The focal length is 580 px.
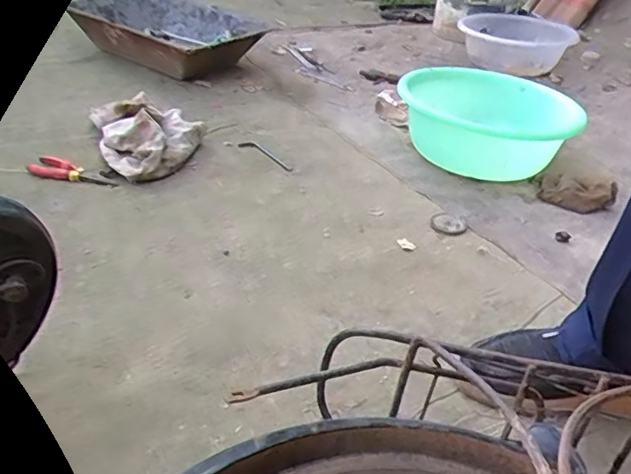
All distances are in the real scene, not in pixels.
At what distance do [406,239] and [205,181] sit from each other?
0.36 meters

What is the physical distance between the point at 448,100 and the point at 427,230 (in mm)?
349

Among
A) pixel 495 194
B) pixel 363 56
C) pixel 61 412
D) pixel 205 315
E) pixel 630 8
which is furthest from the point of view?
pixel 630 8

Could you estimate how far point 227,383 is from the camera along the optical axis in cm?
64.0

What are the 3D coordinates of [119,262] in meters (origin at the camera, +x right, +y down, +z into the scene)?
(-0.262, 0.034, 0.781)

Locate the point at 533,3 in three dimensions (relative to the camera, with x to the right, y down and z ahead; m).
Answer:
(0.780, -0.835, 2.086)

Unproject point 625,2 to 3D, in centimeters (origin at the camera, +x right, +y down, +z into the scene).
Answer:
(111.8, -84.4, 210.2)

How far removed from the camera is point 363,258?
0.86 metres

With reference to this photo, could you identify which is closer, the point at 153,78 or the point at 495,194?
the point at 495,194

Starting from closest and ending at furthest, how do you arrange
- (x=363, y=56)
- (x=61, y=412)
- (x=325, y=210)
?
(x=61, y=412) < (x=325, y=210) < (x=363, y=56)

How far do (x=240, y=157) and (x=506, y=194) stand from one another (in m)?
0.50

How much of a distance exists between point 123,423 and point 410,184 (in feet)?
2.25

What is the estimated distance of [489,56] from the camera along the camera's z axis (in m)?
1.67

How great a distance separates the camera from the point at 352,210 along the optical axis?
955mm

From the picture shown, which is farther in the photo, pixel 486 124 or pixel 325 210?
pixel 486 124

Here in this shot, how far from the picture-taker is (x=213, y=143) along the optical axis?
1.10 m

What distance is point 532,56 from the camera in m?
1.68

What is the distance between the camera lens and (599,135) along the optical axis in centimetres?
136.9

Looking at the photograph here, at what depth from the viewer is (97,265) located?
0.77 meters

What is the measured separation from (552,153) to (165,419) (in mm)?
924

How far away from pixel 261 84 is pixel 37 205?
723 millimetres

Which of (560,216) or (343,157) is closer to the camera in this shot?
(560,216)

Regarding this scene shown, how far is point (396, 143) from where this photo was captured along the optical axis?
1233mm
